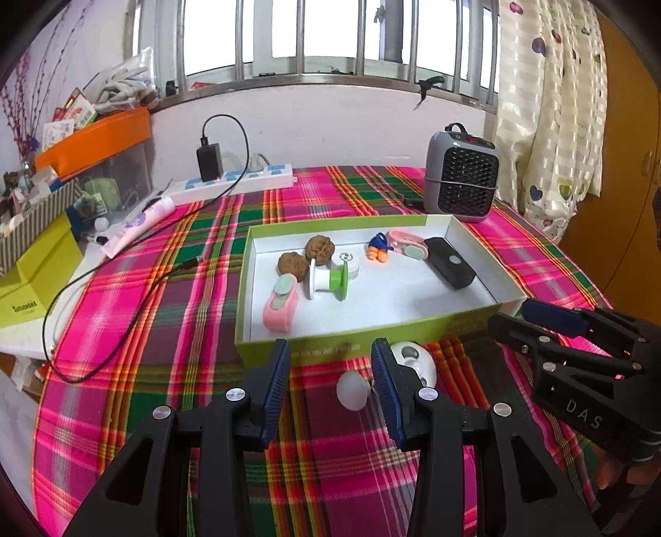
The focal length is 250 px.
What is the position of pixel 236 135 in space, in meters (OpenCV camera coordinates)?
(-0.216, -0.334, 0.487)

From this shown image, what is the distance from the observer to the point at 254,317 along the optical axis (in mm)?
205

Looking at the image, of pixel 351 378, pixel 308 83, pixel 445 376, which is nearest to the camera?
pixel 351 378

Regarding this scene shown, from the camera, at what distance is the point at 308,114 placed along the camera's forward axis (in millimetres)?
490

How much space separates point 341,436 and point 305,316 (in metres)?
0.102

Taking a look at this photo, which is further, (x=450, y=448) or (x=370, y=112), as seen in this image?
(x=370, y=112)

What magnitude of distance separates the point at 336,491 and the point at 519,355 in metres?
0.185

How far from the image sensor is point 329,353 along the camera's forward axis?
168 mm

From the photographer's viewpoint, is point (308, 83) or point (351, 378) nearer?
point (351, 378)

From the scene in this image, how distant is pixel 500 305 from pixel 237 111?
59.7cm

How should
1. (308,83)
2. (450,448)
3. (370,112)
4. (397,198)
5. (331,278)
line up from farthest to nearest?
(370,112), (308,83), (397,198), (331,278), (450,448)

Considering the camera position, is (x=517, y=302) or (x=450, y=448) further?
(x=517, y=302)

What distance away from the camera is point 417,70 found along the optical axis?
1.520 feet

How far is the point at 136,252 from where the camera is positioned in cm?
28.0

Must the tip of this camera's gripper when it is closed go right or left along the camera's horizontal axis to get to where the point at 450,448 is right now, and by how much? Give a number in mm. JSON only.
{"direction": "right", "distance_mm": 32}

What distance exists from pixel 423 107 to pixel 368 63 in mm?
181

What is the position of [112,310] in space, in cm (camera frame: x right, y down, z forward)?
(-23.8, 3.3, 20.1)

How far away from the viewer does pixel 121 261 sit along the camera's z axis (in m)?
0.264

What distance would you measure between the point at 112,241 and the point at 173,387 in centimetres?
28.5

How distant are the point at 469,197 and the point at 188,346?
37.8 centimetres

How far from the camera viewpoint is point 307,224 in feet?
0.857

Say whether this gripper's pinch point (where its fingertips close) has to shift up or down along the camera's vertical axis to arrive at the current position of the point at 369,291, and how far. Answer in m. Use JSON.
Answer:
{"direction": "up", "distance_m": 0.025}

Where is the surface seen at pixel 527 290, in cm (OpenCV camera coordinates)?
(23.2, 1.1, 23.5)

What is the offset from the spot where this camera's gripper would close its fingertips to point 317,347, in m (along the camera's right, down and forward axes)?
(-0.008, 0.008, 0.029)

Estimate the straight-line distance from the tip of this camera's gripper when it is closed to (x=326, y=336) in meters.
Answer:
0.023

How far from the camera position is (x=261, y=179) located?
1.329ft

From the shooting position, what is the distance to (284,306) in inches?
7.39
